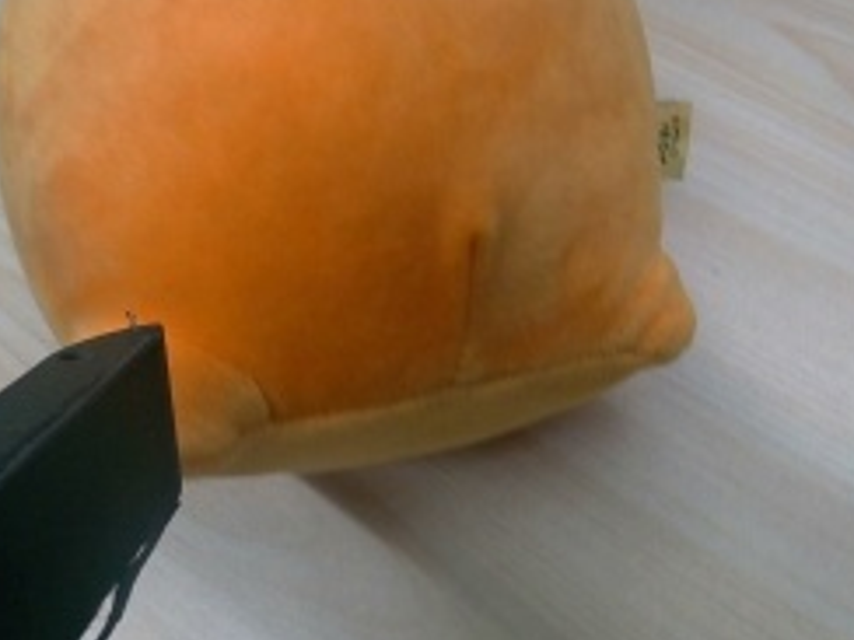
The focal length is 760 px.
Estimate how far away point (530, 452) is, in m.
0.18
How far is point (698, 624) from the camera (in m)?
0.16
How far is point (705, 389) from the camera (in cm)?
18.6
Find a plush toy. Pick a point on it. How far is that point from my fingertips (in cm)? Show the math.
Where the fingertips would meet: pixel (527, 341), depth ≈ 11.2 cm
Plush toy: pixel (323, 96), depth ≈ 10.7 cm
Forward = object depth - fingertip depth = 10.7 - 11.2 = -0.5 cm
Right of the fingertips ≈ -2.9 cm
Down from the fingertips ≈ -3.5 cm
Straight-line distance = √(forward² + right² + down²) = √((-0.5)² + (-2.9)² + (-3.5)²) = 4.6 cm
